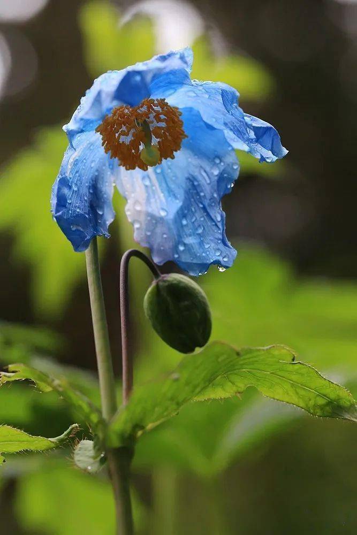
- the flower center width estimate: 0.030 m
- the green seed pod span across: 0.021 m
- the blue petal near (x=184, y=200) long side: 0.054 m
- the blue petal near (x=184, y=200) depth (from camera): 0.326 m
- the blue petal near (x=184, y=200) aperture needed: 0.038 m
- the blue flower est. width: 0.079 m
